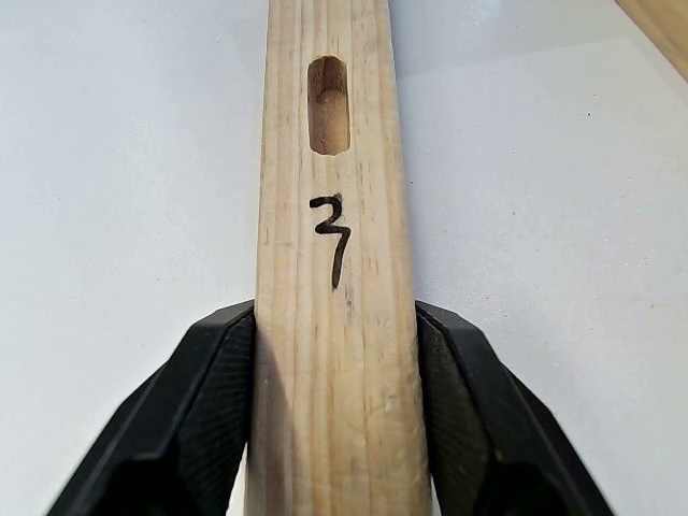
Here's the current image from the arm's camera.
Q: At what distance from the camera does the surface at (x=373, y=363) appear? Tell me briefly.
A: The depth is 2.9 in.
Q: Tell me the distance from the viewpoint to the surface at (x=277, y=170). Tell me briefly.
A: The surface at (x=277, y=170) sits about 3.8 in away.
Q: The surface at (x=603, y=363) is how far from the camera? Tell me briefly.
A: It's 4.0 in away.
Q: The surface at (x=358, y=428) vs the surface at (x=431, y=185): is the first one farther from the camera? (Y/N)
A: N
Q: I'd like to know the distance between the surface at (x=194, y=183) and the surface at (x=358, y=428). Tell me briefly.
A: 4.2 in or so.
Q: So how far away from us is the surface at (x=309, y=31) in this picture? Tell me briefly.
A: Estimated at 4.3 in.
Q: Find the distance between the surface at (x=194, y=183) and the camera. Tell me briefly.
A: Around 4.9 in.
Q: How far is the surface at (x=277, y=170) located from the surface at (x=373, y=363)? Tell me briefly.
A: That's roughly 2.4 in.
